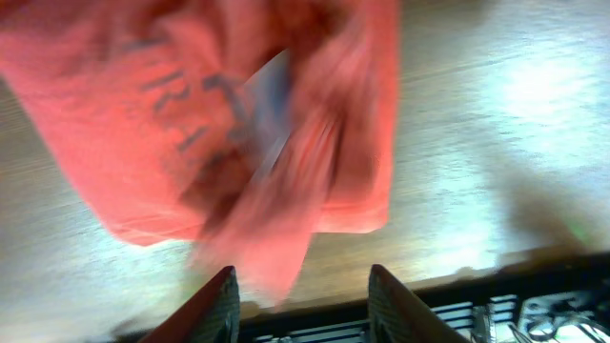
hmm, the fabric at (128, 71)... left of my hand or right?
left
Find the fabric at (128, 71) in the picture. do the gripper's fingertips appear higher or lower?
lower
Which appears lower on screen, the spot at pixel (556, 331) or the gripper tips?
the spot at pixel (556, 331)
